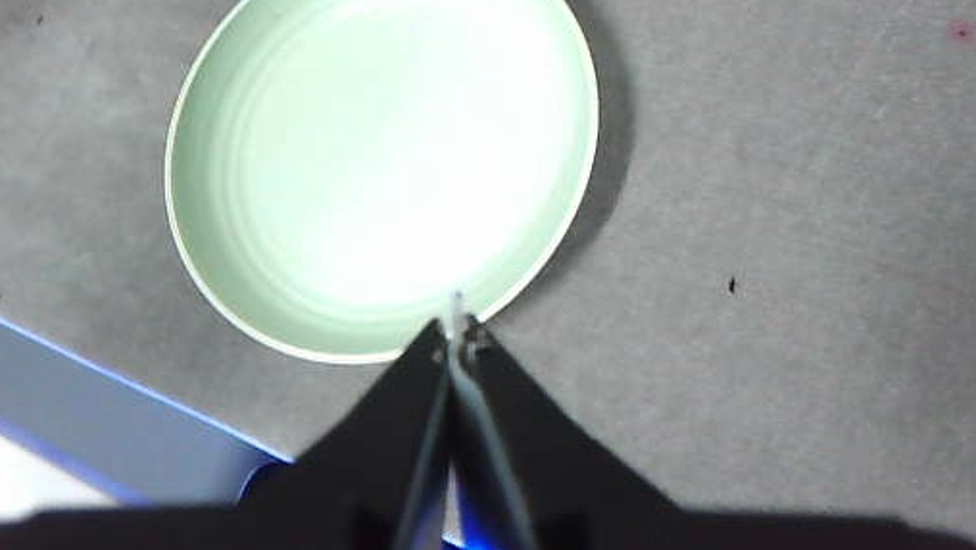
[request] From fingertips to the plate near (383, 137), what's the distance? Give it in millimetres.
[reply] The plate near (383, 137) is 261 mm away.
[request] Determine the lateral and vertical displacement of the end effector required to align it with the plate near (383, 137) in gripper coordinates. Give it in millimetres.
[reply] You'd move 32 mm to the left and 54 mm down.
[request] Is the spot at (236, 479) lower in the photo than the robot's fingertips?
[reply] Yes.
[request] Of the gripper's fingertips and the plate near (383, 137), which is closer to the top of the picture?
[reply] The plate near (383, 137) is nearer the top of the picture than the gripper's fingertips.
